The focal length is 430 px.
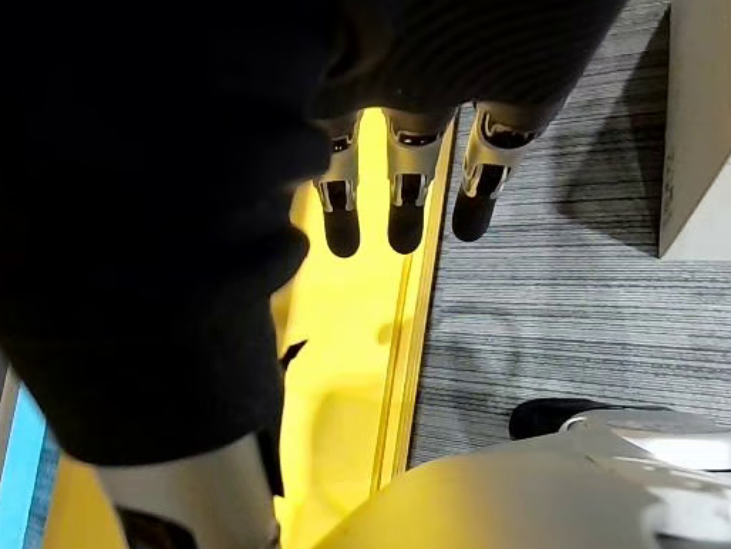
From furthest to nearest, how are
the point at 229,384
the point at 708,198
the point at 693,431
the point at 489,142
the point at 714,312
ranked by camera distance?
1. the point at 714,312
2. the point at 708,198
3. the point at 693,431
4. the point at 489,142
5. the point at 229,384

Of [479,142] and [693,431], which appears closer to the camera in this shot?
[479,142]

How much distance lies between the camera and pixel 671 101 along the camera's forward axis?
1.666ft

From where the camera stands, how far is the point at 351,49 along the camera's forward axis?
6.2 centimetres

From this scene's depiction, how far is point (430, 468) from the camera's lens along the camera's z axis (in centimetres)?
8.0

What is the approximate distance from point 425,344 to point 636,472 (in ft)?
1.65

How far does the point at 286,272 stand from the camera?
65 mm

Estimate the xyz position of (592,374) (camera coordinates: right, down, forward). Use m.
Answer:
(0.283, 0.125, 0.519)

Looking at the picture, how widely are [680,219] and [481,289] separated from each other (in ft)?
0.78

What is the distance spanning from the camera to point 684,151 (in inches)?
17.32

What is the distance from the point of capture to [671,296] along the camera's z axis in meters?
0.49

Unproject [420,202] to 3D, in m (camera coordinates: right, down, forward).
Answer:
(0.020, -0.026, 0.158)

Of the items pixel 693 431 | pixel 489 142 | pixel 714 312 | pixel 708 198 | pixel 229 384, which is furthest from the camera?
pixel 714 312

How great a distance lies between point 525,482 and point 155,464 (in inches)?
2.40

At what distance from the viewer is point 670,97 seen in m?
0.52

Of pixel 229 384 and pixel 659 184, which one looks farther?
pixel 659 184

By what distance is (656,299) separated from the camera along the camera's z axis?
1.650ft

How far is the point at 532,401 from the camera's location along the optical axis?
535 millimetres

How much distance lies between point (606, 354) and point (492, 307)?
15.1 cm

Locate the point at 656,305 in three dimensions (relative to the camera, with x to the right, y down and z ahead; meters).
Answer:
(0.347, 0.036, 0.502)

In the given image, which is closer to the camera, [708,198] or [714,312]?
[708,198]

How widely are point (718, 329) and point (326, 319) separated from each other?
443mm

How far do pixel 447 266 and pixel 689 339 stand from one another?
304mm
